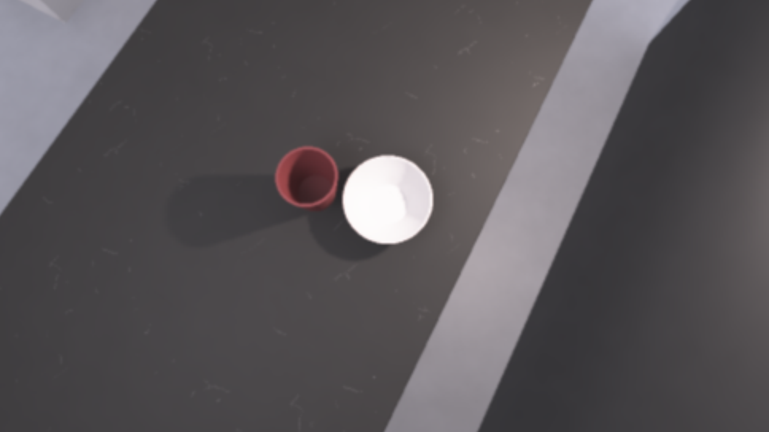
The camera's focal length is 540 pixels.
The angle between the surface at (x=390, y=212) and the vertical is 90 deg.
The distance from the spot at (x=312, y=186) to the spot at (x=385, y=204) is 4.3 in.
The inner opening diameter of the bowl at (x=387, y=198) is 4.7 in.
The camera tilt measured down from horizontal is 79 deg.
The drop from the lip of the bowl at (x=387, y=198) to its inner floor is 1.4 in.
